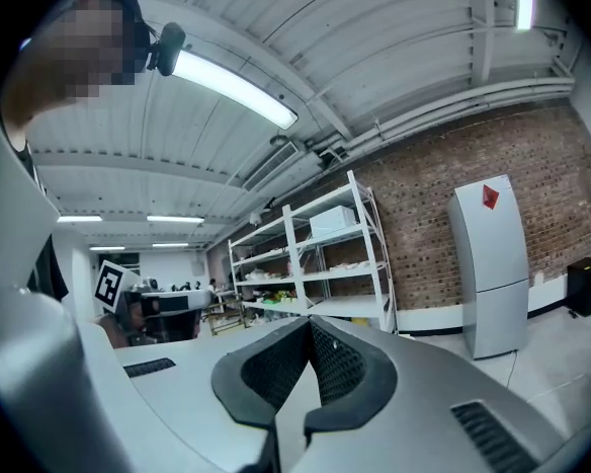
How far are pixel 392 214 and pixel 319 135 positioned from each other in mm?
1507

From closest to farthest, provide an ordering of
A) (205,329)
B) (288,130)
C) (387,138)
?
(387,138) < (288,130) < (205,329)

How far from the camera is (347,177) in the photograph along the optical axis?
215.5cm

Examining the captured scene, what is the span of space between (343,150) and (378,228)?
1270 millimetres

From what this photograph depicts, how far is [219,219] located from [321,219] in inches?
141.83

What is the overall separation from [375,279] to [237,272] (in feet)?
11.100

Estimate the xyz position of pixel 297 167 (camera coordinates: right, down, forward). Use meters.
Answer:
(0.013, -1.020, 2.152)

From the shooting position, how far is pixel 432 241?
137.0 centimetres

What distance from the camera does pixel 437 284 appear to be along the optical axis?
1.294 metres

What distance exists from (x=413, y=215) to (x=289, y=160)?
1.820 meters

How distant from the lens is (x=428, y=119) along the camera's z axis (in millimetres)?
1126

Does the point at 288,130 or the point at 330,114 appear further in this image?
the point at 288,130

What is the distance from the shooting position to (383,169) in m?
1.787

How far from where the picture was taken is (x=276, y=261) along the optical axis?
3.192 meters

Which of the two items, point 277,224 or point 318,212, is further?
point 277,224

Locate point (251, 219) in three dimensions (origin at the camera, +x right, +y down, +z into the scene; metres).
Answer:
(-0.808, -0.316, 2.749)

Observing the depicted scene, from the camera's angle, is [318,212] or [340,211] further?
[318,212]

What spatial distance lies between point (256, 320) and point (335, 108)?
140.91 inches

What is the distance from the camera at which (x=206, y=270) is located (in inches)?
237.55

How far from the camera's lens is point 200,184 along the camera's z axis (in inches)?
102.81

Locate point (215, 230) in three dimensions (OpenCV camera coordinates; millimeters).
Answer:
(-2978, -233, 5337)

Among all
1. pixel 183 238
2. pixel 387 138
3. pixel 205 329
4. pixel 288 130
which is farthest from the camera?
pixel 183 238

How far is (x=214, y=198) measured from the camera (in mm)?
3192
